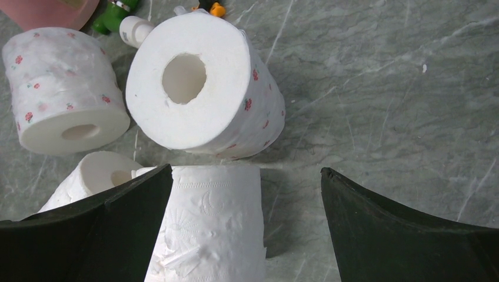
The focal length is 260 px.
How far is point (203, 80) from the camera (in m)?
0.216
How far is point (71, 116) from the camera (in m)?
0.269
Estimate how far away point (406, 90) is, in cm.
24.7
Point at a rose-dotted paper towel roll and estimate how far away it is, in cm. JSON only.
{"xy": [72, 117], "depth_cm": 27.1}
